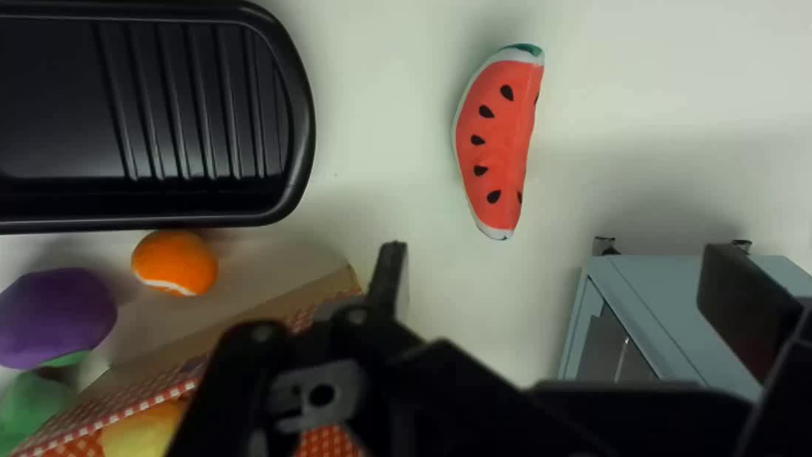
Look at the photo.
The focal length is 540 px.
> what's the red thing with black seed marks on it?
a toy watermelon slice
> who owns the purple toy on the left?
can't tell from the photo
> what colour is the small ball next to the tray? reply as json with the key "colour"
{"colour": "orange"}
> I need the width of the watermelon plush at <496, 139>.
0.055 m, roughly.
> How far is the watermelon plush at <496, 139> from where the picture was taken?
I'd estimate 0.373 m.
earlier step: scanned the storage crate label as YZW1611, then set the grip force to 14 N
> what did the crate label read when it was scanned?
YZW1611
